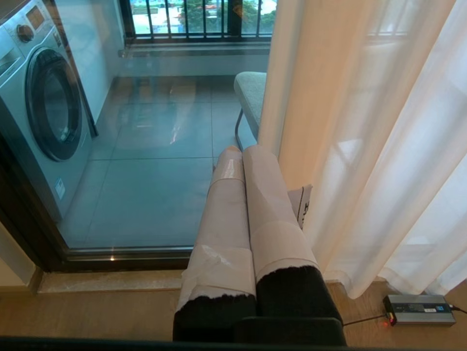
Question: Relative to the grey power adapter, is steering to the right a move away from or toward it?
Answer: toward

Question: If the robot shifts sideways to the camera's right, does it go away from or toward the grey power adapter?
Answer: toward

